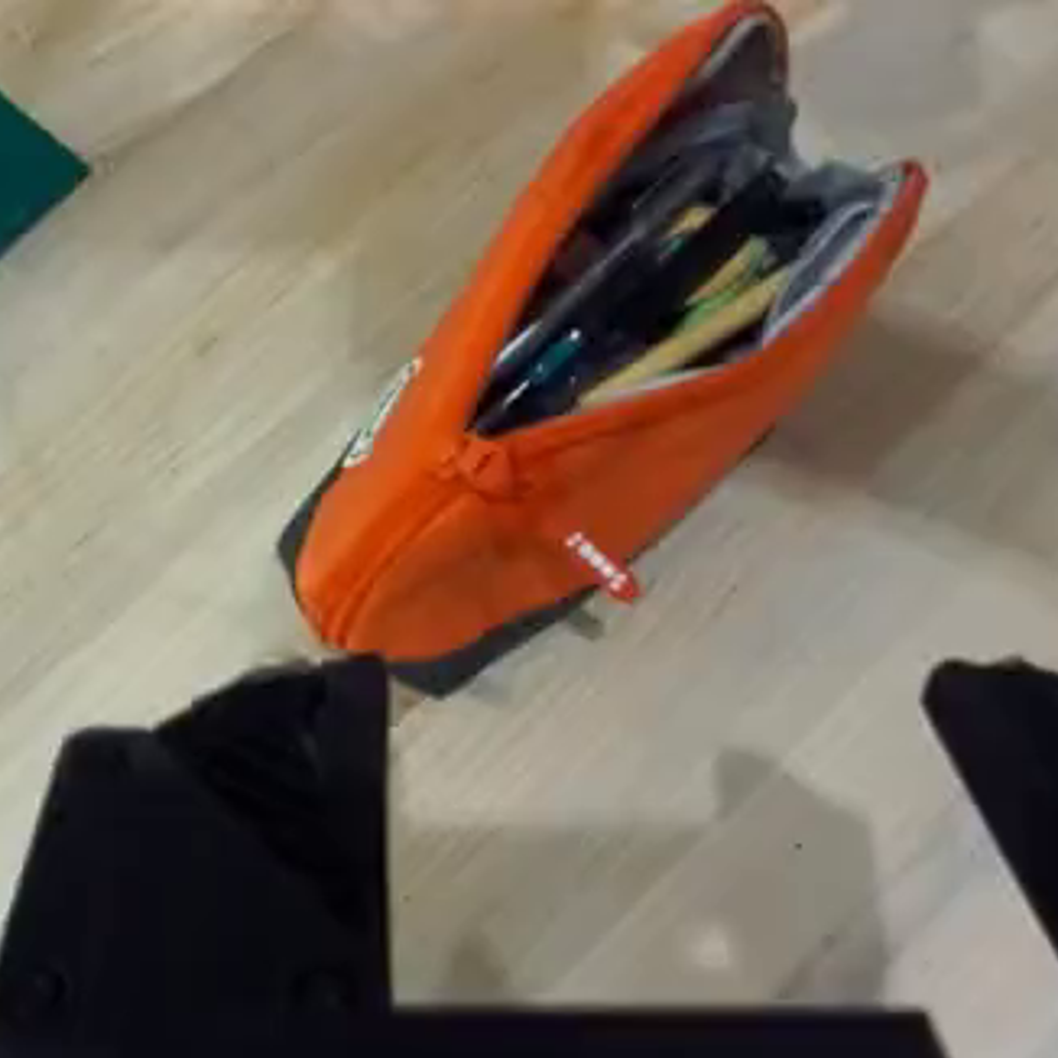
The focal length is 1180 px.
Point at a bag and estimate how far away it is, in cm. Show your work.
Position in the image: (498, 498)
Endpoints: (477, 270), (728, 466)
Size in the image = sqrt((728 - 477)^2 + (466 - 270)^2) = 318 px
Physical size: about 9.0 cm
Depth = focal length * physical size / size in the image = 1180 * 9.0 / 318 = 33.4 cm
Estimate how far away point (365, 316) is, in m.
0.421
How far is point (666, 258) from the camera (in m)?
0.384
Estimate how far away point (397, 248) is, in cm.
42.9
